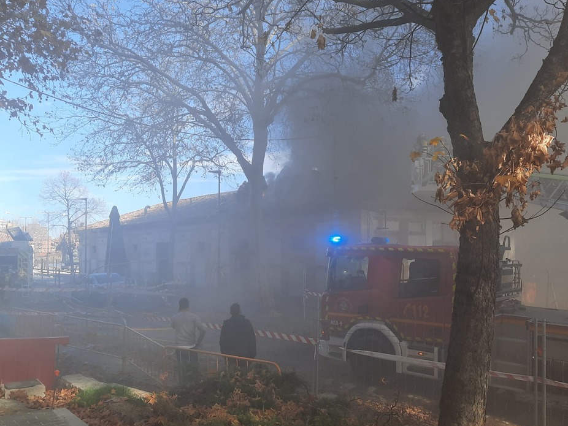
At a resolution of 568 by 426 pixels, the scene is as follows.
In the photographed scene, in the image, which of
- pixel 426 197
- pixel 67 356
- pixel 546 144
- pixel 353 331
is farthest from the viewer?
pixel 426 197

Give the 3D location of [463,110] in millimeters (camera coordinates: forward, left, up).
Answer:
(4319, -1547, 888)

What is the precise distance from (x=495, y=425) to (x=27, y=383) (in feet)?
21.3

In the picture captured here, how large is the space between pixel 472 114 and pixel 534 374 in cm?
360

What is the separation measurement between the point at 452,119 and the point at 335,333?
5585 millimetres

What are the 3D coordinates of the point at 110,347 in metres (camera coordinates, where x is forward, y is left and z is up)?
(11.39, 4.29, -3.33)

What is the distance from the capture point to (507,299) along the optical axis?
836cm

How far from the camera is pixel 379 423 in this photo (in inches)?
201

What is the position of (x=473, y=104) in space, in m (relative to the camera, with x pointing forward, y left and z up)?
(4.37, -1.65, 0.94)

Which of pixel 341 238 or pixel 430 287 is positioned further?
pixel 341 238

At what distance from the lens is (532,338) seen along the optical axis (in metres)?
6.62

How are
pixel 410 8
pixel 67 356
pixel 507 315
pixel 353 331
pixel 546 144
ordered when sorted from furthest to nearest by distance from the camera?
pixel 67 356, pixel 353 331, pixel 507 315, pixel 410 8, pixel 546 144

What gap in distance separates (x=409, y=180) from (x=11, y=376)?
65.7ft

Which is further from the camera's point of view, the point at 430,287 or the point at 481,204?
the point at 430,287

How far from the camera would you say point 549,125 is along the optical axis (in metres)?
3.88

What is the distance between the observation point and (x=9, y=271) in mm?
21919

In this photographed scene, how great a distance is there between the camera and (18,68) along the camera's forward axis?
793 centimetres

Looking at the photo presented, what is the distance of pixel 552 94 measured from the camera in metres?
4.35

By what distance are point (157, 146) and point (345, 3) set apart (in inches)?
480

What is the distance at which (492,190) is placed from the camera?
392cm

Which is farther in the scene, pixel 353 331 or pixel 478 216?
pixel 353 331

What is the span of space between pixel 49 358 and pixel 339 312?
16.9 ft

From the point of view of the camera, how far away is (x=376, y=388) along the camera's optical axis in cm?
830
